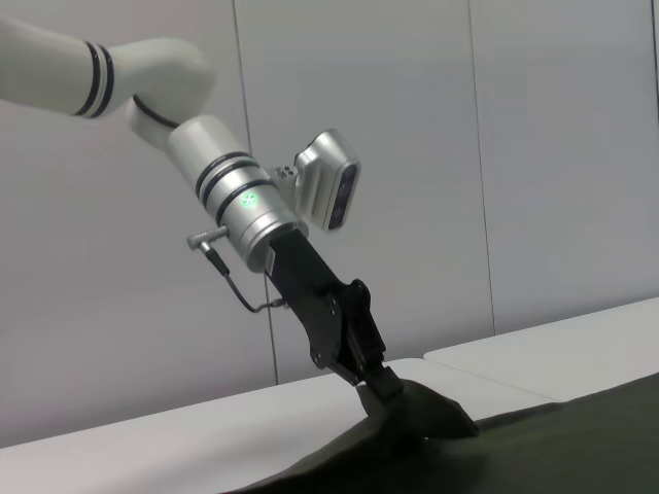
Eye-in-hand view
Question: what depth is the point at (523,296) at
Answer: ~107.9 cm

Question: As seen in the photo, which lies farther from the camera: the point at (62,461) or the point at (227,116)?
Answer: The point at (227,116)

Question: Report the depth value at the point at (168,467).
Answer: ~59.9 cm

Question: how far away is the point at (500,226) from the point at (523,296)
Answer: ~13.0 cm

